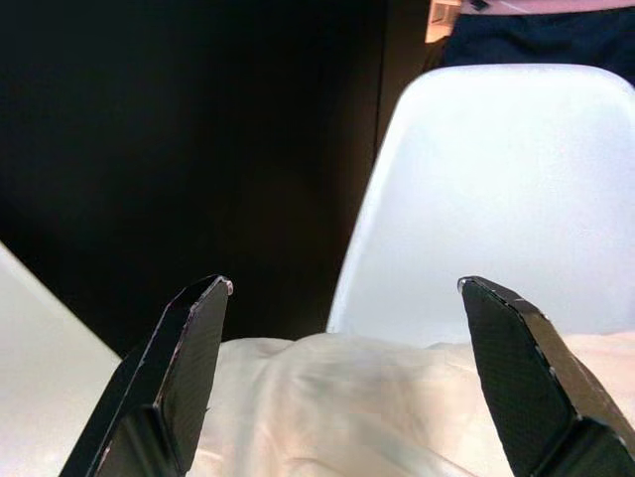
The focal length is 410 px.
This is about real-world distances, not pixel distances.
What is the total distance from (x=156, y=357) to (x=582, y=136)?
0.466m

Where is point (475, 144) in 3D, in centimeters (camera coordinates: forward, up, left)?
(42.5, 9.7, -16.4)

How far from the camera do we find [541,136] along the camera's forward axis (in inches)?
16.37

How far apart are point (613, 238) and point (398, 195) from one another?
230 millimetres

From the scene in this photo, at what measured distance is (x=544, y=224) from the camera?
0.433 m

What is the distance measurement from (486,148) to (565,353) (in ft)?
1.283

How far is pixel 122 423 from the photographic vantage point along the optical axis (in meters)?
0.063

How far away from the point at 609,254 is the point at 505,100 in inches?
7.81

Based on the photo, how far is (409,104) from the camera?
42.0 cm

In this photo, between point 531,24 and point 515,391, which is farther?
point 531,24

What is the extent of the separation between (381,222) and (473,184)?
0.348ft

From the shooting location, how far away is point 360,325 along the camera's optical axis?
0.474 m

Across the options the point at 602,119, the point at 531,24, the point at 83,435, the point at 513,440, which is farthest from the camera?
the point at 531,24

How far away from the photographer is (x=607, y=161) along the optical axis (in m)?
0.410

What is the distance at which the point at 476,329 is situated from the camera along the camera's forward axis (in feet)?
0.334

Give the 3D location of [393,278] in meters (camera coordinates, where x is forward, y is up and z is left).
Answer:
(0.462, -0.048, -0.083)

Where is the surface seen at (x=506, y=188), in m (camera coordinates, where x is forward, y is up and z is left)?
(0.431, 0.052, -0.199)

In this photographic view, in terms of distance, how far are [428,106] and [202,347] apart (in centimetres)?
39.5

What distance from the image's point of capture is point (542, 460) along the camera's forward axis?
74 mm

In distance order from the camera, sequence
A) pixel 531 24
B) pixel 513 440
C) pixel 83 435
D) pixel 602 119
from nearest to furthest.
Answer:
1. pixel 83 435
2. pixel 513 440
3. pixel 602 119
4. pixel 531 24

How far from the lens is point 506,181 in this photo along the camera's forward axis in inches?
16.91

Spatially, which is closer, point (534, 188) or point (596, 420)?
point (596, 420)

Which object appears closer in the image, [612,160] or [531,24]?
[612,160]
